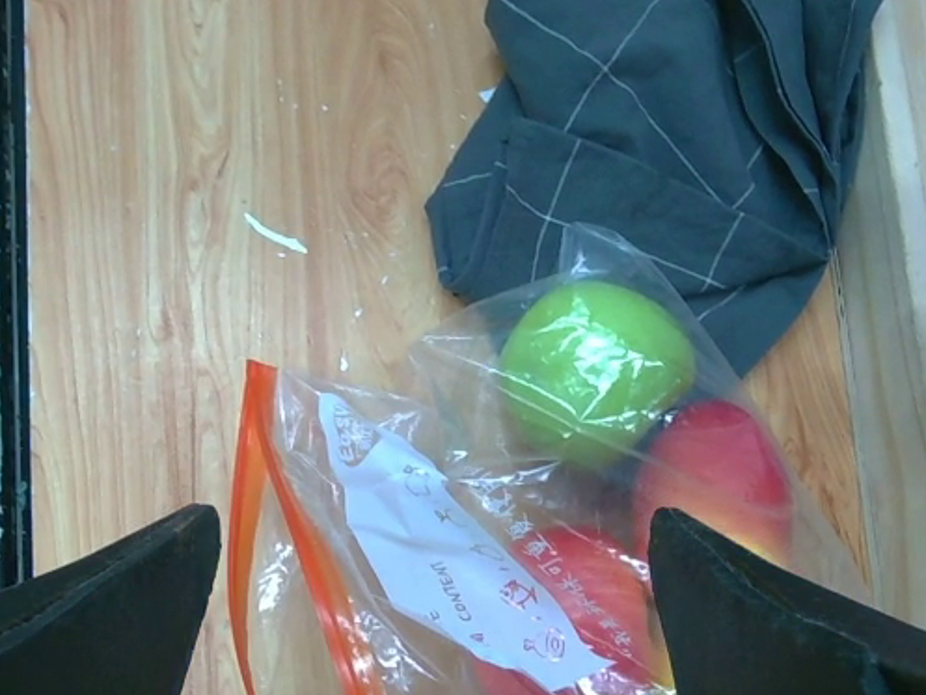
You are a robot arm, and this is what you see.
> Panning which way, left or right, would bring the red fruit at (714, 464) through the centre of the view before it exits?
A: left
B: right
B
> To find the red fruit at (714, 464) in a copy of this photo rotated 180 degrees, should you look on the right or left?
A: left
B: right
A
